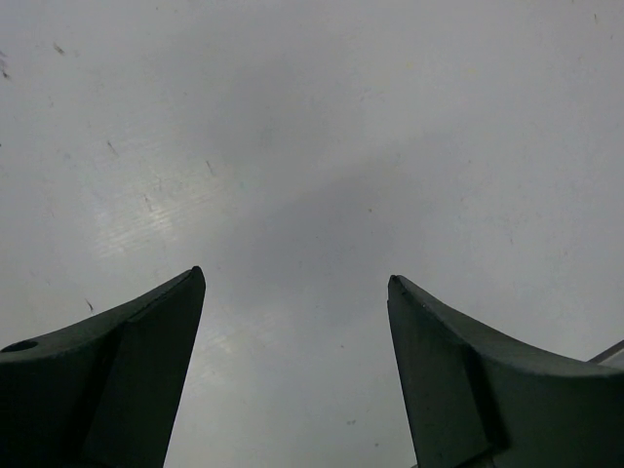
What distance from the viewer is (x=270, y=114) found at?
0.36 m

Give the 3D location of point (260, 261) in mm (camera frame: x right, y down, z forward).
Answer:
(-48, 24, 371)

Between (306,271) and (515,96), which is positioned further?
(515,96)

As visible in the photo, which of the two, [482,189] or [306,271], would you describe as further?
[482,189]

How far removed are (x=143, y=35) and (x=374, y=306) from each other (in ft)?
1.10

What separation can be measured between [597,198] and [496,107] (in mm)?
170

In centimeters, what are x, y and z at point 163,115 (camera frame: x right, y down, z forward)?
(-13.3, -10.9, 34.3)

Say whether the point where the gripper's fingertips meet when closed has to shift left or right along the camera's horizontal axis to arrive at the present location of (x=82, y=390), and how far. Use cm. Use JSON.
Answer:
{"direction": "left", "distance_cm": 3.8}

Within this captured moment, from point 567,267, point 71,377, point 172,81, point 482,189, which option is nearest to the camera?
point 71,377

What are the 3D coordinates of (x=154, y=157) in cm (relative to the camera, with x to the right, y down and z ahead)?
(-14.1, -7.2, 34.4)

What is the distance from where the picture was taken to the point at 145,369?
0.10 metres

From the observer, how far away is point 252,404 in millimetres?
378

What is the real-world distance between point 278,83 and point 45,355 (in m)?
0.34

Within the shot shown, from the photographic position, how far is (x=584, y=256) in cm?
44.8

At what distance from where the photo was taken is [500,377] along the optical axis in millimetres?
64

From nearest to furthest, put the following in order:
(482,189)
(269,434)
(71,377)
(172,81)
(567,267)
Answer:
(71,377)
(172,81)
(269,434)
(482,189)
(567,267)

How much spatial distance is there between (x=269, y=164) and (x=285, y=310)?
14.4cm

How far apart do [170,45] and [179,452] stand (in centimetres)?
38.3

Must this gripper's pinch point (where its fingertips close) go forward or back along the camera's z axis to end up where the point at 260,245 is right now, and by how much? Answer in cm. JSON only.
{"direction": "forward", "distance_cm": 22.0}

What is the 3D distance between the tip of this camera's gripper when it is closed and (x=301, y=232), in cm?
22.8

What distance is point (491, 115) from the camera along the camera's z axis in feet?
1.35

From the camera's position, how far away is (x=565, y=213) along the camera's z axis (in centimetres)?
43.8

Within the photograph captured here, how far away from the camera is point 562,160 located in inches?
17.02

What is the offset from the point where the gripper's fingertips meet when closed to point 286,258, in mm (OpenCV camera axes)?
(-18, 4, 226)

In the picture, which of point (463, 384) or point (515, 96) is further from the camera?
point (515, 96)

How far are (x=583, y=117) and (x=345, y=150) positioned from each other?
28.9 centimetres

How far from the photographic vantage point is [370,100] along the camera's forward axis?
15.01 inches
